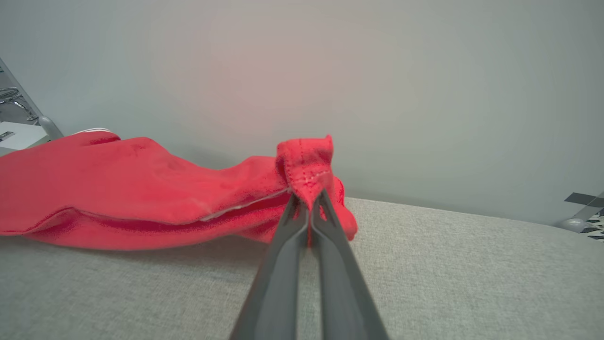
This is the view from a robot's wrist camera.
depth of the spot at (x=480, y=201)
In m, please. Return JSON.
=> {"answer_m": 0.388}
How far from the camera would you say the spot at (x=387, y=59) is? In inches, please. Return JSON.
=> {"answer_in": 11.1}
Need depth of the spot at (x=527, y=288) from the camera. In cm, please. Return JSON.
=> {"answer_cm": 17.3}
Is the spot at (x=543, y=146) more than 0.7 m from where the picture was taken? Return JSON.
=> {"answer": false}
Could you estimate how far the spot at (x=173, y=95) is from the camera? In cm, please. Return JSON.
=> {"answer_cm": 37.7}
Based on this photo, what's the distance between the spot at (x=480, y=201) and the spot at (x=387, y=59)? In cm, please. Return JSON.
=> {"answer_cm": 29.5}
